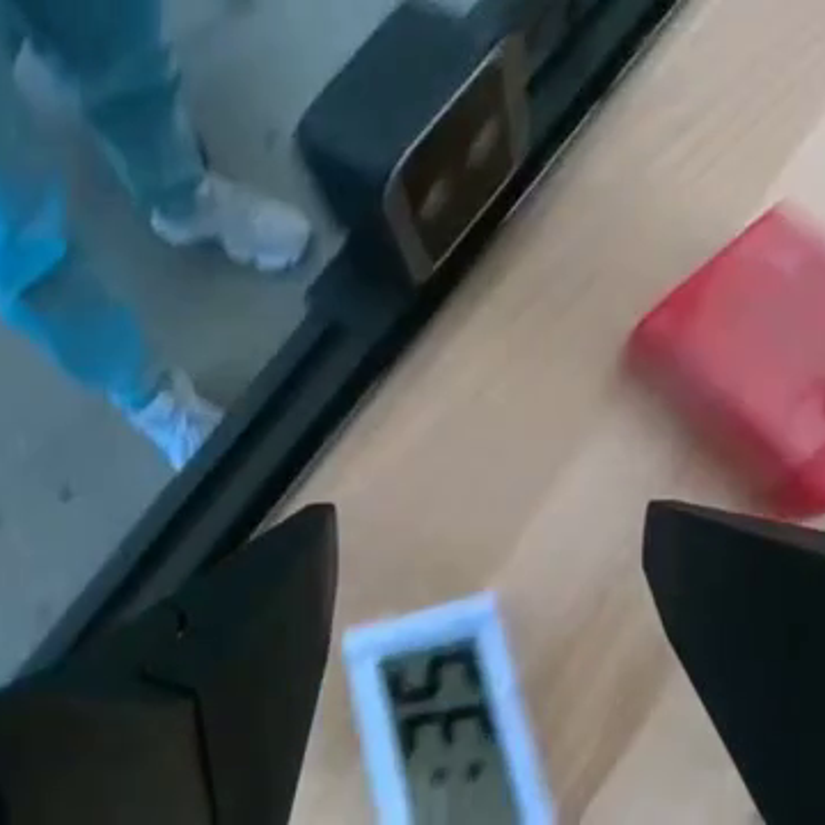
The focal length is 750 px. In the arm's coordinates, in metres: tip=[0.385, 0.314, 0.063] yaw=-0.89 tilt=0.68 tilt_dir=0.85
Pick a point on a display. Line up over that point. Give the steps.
Display: pixel (438, 711)
Spot straight below the gripper: (514, 580)
Error right in the image ≈ -0.018 m
Error up in the image ≈ -0.030 m
Image right, in the arm's axes = (cos(yaw), sin(yaw)) = (cos(-0.89), sin(-0.89)) = (0.629, -0.777)
Image up, in the arm's axes = (-sin(yaw), cos(yaw)) = (0.777, 0.629)
Move = error right × image right + error up × image up = -0.018 × (0.629, -0.777) + (-0.030) × (0.777, 0.629) = (-0.035, -0.005) m
Goal = tip + move = (0.385, 0.314) + (-0.035, -0.005) = (0.350, 0.309) m
Distance to move = √((-0.035)² + (-0.005)²) = 0.035 m
Lined up to begin with (within 0.02 m)? 0.035 ≥ 0.02, so no
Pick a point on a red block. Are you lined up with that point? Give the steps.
Red block: pixel (800, 376)
Spot straight below the gripper: (514, 580)
Error right in the image ≈ 0.062 m
Error up in the image ≈ 0.039 m
Image right, in the arm's axes = (cos(yaw), sin(yaw)) = (cos(-0.89), sin(-0.89)) = (0.629, -0.777)
Image up, in the arm's axes = (-sin(yaw), cos(yaw)) = (0.777, 0.629)
Move = error right × image right + error up × image up = 0.062 × (0.629, -0.777) + 0.039 × (0.777, 0.629) = (0.069, -0.024) m
Goal = tip + move = (0.385, 0.314) + (0.069, -0.024) = (0.454, 0.290) m
Distance to move = √(0.069² + (-0.024)²) = 0.073 m
Lined up (within 0.02 m)? 0.073 ≥ 0.02, so no
